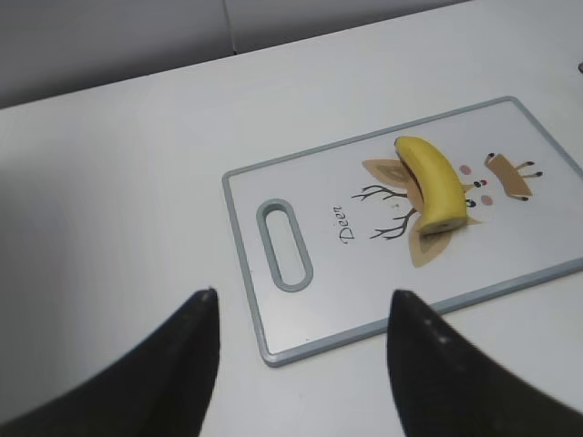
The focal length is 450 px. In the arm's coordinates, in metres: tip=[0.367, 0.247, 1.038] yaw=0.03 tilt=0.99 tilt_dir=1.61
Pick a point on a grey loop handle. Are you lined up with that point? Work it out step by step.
Grey loop handle: at (271, 205)
Where the gripper would land if lowered straight down: below the image
Gap right in the image ~ -0.029 m
Gap up in the image ~ 0.230 m
Image right, in the arm's axes = (cos(yaw), sin(yaw)) = (cos(0.03), sin(0.03)) = (1.000, 0.030)
Image up, in the arm's axes = (-sin(yaw), cos(yaw)) = (-0.030, 1.000)
Move = gap right * image right + gap up * image up = -0.029 * (1.000, 0.030) + 0.230 * (-0.030, 1.000) = (-0.036, 0.229) m
Target = tip + move = (0.367, 0.247) + (-0.036, 0.229) = (0.331, 0.476) m
Length of the move = sqrt((-0.036)**2 + 0.229**2) = 0.232 m
Lined up (within 0.02 m)? 0.232 >= 0.02, so no
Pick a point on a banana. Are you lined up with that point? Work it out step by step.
Banana: at (444, 214)
Where the gripper would land if lowered straight down: below the image
Gap right in the image ~ 0.132 m
Gap up in the image ~ 0.193 m
Image right, in the arm's axes = (cos(yaw), sin(yaw)) = (cos(0.03), sin(0.03)) = (1.000, 0.030)
Image up, in the arm's axes = (-sin(yaw), cos(yaw)) = (-0.030, 1.000)
Move = gap right * image right + gap up * image up = 0.132 * (1.000, 0.030) + 0.193 * (-0.030, 1.000) = (0.126, 0.197) m
Target = tip + move = (0.367, 0.247) + (0.126, 0.197) = (0.493, 0.444) m
Length of the move = sqrt(0.126**2 + 0.197**2) = 0.234 m
Lined up (within 0.02 m)? 0.234 >= 0.02, so no
